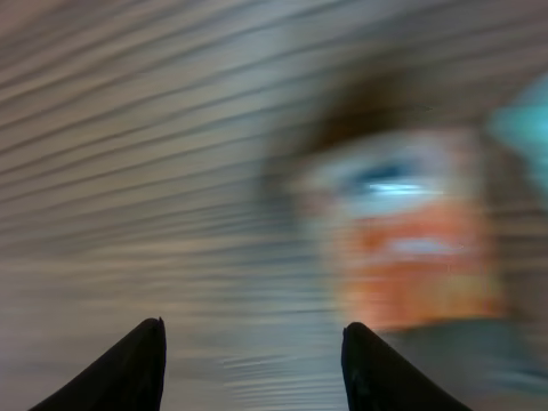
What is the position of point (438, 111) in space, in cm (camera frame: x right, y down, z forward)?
(6.1, -3.5, 14.0)

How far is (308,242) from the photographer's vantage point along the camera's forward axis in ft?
0.553

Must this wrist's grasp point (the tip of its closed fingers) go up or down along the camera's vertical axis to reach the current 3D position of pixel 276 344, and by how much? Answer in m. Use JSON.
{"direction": "down", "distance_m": 0.038}

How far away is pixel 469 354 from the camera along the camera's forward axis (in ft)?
0.587

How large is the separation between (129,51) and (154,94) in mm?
19

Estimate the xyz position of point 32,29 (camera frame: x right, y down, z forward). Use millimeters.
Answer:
(-101, -74, 148)

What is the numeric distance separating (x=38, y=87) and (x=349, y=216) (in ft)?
0.485

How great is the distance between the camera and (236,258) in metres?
0.177

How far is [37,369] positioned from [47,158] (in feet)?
0.483

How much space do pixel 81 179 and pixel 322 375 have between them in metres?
0.157

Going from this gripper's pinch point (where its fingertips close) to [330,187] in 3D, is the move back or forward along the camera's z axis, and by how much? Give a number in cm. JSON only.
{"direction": "forward", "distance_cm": 6.2}

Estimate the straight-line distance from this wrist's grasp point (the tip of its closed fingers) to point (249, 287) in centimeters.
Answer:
8.7

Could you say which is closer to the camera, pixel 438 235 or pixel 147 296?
pixel 438 235

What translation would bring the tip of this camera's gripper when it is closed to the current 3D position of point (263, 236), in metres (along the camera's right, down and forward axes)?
(-0.001, -0.020, 0.075)

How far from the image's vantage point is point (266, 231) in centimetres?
16.9

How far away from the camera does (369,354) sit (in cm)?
7.5

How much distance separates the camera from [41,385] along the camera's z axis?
234 mm

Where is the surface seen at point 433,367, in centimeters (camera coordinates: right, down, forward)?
(7.8, 7.9, 18.5)

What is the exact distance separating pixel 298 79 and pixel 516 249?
11.3 centimetres

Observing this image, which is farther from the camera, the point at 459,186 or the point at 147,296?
the point at 147,296

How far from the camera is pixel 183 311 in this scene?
0.193 m

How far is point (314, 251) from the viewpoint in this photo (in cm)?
16.9

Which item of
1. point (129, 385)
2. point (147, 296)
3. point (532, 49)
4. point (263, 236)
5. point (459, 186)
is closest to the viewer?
point (129, 385)

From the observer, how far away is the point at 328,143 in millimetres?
150

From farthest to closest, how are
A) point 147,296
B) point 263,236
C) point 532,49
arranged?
1. point 147,296
2. point 263,236
3. point 532,49

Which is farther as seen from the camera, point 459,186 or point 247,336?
point 247,336

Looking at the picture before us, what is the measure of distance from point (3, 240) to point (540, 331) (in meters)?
0.268
